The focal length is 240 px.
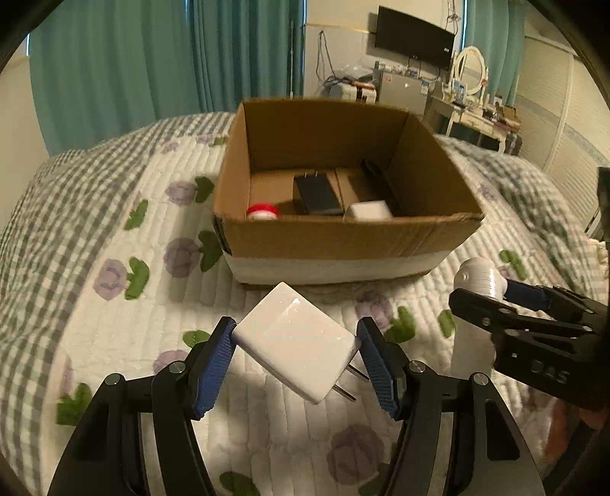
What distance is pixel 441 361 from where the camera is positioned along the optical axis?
181mm

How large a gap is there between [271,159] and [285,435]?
31.3cm

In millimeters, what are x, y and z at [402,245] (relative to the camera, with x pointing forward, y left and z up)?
(165, -81, 12)

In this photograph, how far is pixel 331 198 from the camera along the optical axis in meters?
0.234

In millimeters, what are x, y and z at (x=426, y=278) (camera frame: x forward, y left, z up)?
(239, -149, -20)

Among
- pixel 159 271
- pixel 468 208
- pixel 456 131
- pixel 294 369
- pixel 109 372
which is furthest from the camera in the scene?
pixel 456 131

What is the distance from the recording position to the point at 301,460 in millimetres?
126

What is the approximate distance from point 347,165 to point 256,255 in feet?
0.749

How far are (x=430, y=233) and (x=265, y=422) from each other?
0.190 m

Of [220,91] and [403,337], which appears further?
[220,91]

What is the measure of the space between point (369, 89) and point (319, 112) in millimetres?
1519

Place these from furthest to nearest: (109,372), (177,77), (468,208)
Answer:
(177,77)
(468,208)
(109,372)

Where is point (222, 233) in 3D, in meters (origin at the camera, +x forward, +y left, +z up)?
(0.145, 0.047, 0.018)

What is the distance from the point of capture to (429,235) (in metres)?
0.158

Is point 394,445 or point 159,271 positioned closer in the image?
point 394,445

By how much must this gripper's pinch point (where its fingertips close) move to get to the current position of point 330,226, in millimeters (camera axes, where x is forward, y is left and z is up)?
(10, -21, 56)

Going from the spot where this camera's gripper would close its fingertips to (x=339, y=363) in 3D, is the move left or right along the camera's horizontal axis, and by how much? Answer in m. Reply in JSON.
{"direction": "right", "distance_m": 0.019}

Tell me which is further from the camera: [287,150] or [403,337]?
[287,150]

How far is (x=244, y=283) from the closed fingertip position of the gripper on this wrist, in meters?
0.103

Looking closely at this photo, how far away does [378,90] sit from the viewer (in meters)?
1.286

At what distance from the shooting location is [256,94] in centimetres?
165.5

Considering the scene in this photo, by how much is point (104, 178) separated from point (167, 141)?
129 millimetres

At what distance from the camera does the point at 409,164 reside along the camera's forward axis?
0.867 ft

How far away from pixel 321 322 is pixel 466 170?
399 mm

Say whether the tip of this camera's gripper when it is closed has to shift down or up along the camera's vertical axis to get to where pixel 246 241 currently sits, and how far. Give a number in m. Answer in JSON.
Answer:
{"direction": "up", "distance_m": 0.048}

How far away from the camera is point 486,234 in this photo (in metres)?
0.235

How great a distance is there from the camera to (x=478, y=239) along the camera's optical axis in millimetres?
236
